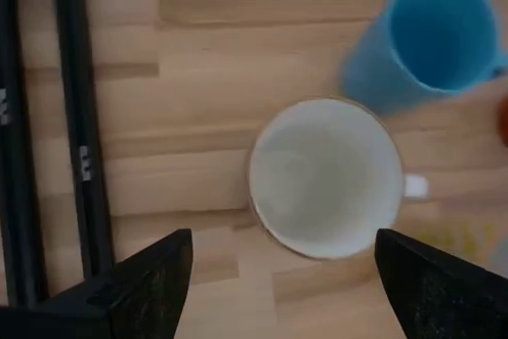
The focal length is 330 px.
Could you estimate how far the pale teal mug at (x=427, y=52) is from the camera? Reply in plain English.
The pale teal mug at (x=427, y=52) sits about 27.3 cm away.

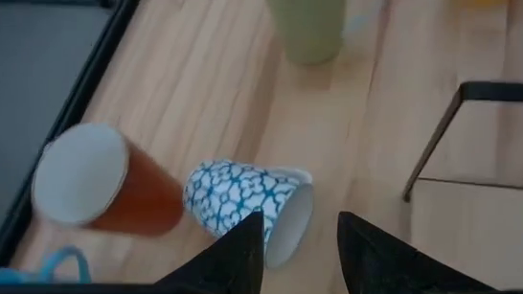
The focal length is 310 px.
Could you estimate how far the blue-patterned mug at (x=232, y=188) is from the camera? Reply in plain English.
The blue-patterned mug at (x=232, y=188) sits about 25.8 cm away.

